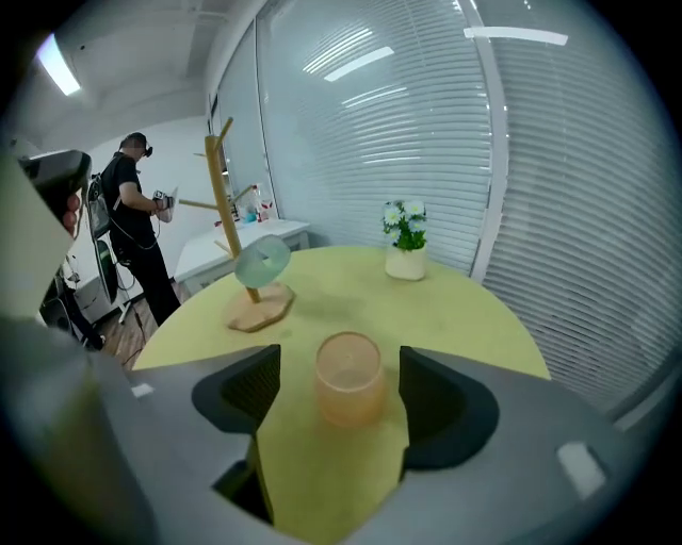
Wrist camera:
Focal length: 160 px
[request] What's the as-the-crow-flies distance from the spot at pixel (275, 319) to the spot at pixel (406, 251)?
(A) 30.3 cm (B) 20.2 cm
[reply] A
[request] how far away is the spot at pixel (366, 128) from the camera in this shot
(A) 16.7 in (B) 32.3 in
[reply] A
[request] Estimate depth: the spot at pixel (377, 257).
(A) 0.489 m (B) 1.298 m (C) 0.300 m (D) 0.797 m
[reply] A
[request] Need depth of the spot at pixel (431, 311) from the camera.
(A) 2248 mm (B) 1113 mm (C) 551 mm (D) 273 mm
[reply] D
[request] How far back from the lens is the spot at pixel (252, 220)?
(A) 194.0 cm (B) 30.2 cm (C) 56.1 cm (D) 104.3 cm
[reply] D
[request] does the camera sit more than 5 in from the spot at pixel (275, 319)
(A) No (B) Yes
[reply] B
